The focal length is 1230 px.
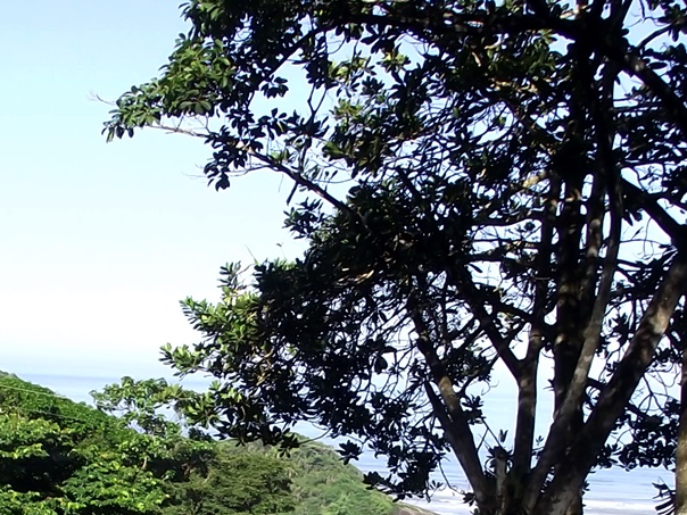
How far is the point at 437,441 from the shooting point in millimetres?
10894

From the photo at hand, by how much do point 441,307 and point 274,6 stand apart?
3.01 meters

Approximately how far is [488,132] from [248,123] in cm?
209

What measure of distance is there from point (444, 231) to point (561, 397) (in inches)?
64.5

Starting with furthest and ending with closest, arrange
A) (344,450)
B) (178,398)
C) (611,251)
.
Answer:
(178,398) > (344,450) > (611,251)

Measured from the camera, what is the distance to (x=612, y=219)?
363 inches

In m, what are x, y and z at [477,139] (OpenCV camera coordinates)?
(1.14, -1.01, 10.60)

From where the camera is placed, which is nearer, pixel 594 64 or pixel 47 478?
pixel 594 64

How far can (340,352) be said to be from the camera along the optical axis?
35.1 ft

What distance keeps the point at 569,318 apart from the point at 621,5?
255 centimetres

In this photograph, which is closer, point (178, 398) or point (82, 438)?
point (178, 398)

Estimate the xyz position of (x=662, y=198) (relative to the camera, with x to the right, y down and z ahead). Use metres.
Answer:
(2.59, -0.48, 10.11)

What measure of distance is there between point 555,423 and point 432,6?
3356 millimetres

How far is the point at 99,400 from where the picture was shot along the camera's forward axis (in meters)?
37.9

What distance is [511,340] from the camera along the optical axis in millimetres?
10452

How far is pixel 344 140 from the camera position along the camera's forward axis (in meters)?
10.7

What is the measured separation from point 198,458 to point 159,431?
2.19m

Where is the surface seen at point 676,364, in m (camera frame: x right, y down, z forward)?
(3.00, 0.97, 11.20)

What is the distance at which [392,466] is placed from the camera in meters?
11.0

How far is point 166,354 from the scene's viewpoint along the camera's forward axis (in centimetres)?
1210

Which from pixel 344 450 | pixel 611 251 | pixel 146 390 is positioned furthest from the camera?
pixel 146 390

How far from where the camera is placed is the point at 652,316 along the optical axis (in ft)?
28.7
